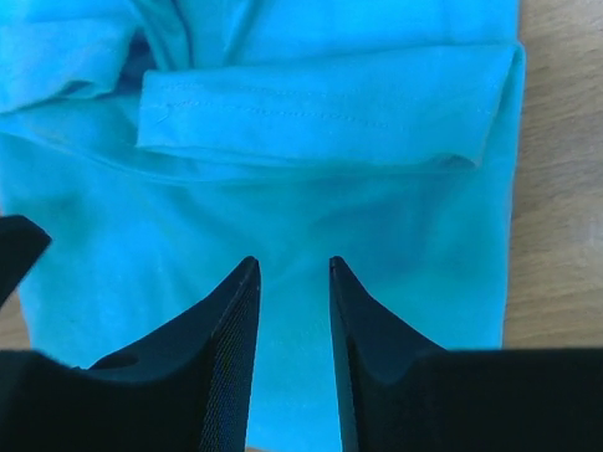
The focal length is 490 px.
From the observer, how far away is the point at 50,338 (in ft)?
0.756

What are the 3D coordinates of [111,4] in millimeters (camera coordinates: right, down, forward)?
(-70, -82, 176)

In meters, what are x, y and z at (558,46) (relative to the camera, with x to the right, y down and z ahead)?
(0.074, -0.052, 0.136)

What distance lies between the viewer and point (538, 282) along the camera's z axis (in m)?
0.161

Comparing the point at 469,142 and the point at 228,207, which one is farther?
the point at 228,207

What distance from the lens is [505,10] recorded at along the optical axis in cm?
13.5

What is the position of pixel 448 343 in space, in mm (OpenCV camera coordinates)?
(51, 40, 169)

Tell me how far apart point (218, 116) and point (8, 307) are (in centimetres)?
19.6

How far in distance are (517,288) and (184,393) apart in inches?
5.20

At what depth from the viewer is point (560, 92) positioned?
0.140 metres

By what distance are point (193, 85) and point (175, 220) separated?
2.39 inches

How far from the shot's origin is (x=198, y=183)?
17.1 cm

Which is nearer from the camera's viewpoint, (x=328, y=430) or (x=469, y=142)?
(x=469, y=142)

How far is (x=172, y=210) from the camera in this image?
0.191m

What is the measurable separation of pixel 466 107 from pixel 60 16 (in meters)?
0.158

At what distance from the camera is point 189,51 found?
0.174 meters

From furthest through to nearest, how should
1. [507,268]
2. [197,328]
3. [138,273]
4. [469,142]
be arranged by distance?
[138,273] → [507,268] → [469,142] → [197,328]

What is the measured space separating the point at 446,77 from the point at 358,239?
6.2 centimetres

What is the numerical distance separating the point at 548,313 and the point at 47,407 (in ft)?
0.531

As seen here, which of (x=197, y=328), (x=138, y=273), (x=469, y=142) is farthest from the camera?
(x=138, y=273)

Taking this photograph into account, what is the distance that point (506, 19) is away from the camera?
135 millimetres

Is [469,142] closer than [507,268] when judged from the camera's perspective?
Yes

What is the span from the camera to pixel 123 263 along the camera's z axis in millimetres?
210
